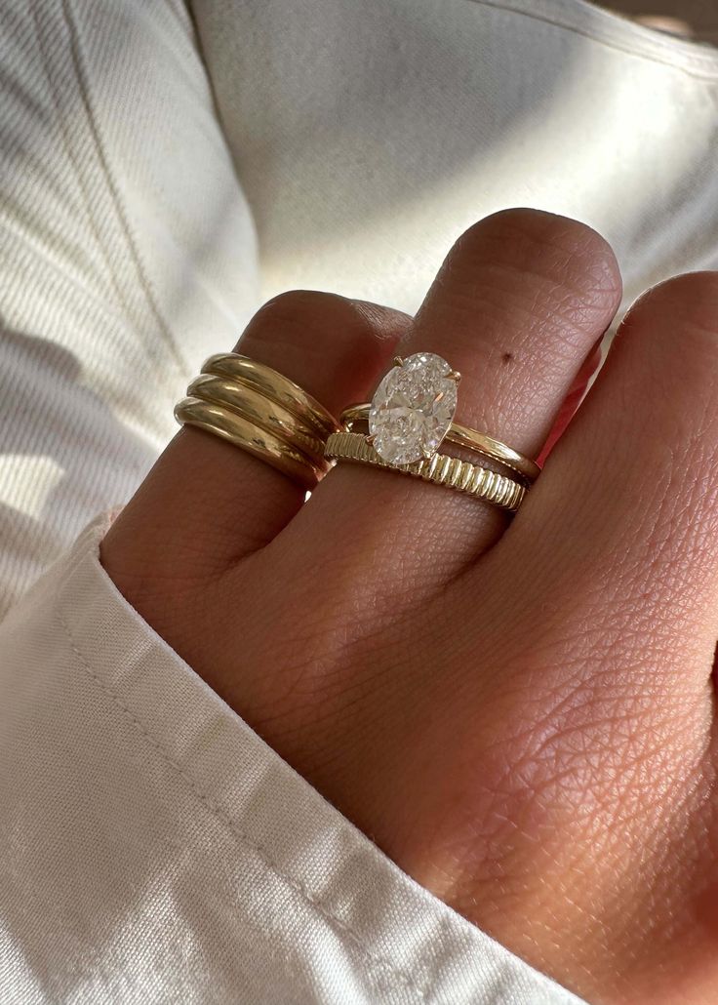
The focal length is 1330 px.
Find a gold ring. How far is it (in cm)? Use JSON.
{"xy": [433, 470], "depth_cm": 12.3}
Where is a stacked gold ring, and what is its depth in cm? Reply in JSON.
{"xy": [261, 415], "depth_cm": 13.1}
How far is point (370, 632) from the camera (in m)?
0.12
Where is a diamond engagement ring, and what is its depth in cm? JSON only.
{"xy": [422, 433], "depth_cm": 12.2}
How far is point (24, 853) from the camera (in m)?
0.12
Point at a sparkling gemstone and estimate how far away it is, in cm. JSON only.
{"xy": [413, 409], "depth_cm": 12.1}
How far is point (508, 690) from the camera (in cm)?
11.5
